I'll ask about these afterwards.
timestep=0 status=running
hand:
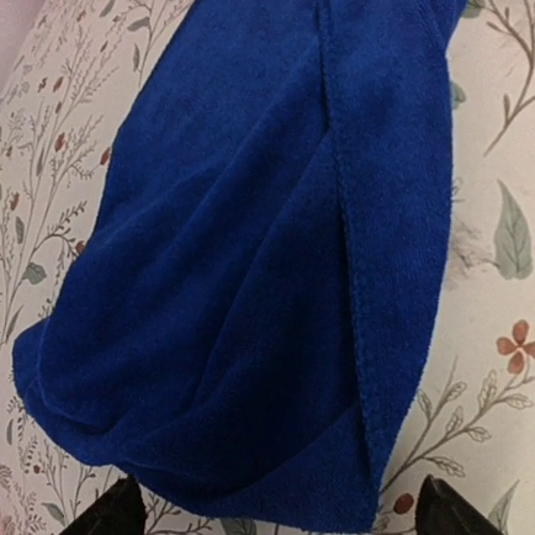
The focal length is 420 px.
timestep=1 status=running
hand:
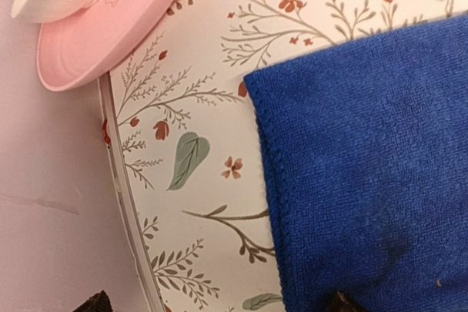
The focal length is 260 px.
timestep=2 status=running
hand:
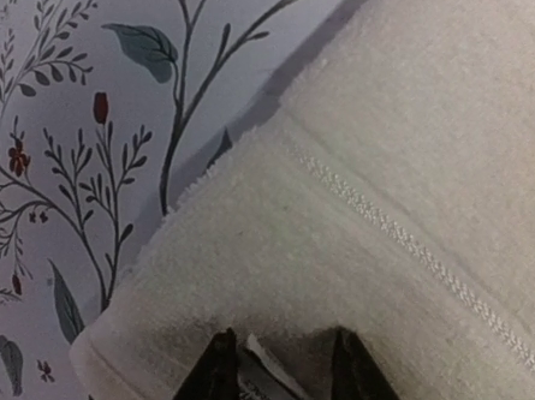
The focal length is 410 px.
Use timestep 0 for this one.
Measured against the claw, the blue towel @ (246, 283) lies left.
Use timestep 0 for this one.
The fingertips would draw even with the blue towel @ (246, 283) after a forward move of 77 millimetres.
